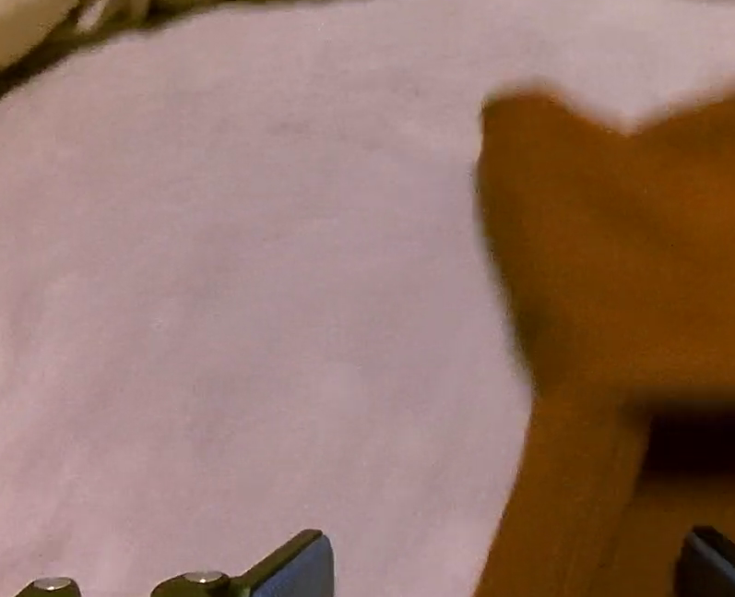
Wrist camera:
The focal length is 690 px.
Input: Estimate the camera's range to pixel (x=671, y=255). Report lengths in mm.
Output: roughly 206 mm
Input: Estimate, in the real 3D scene, the distance from pixel (x=571, y=530) to pixel (x=527, y=336). Report lengths in mm.
Output: roughly 80 mm
Input: What's the depth of pixel (x=117, y=196) in this frame? Report lengths in mm.
Output: roughly 365 mm
Input: Find the distance between pixel (x=262, y=144) and the camera. Report lengths in mm.
Output: roughly 367 mm
